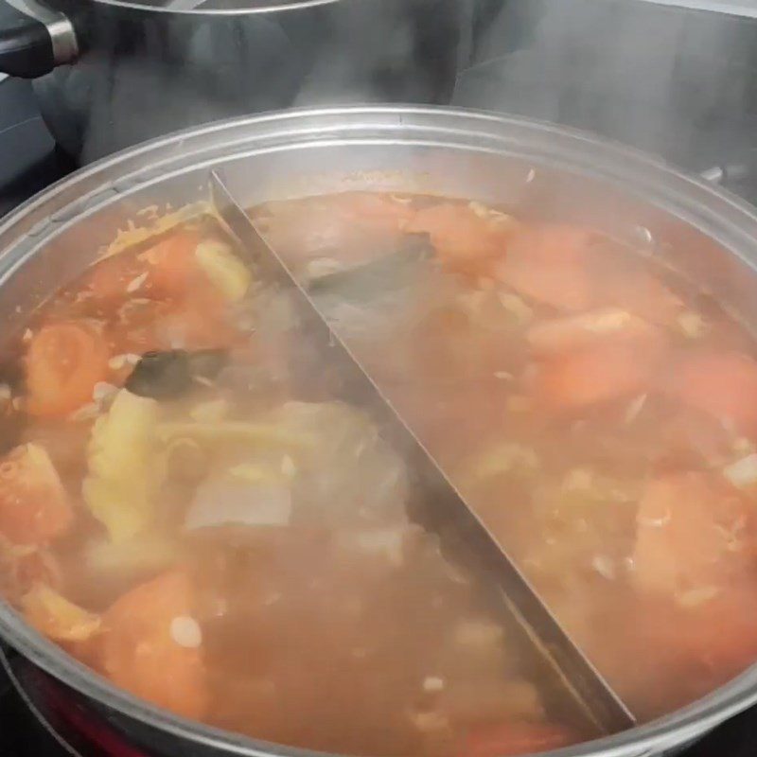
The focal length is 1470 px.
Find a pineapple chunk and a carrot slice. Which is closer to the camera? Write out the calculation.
Pineapple chunk: pixel (124, 466), depth ~ 53.8 cm
Carrot slice: pixel (156, 645), depth ~ 47.9 cm
Compare the depths: 47.9 < 53.8
Answer: carrot slice
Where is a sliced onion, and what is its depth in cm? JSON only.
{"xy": [239, 503], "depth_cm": 52.3}
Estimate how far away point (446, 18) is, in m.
0.66
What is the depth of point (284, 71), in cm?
63.7
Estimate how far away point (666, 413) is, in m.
0.57
